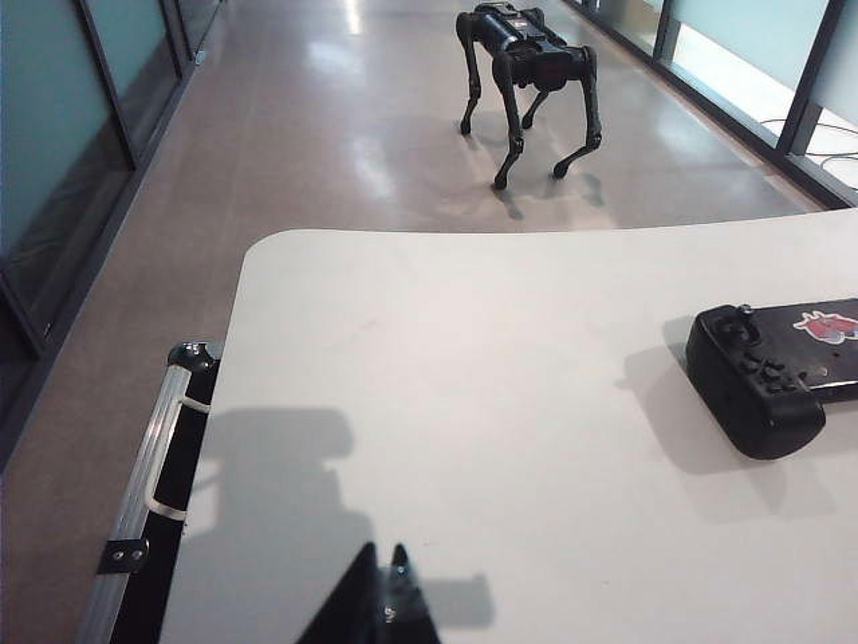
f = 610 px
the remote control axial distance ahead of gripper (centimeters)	24
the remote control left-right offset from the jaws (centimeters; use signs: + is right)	20
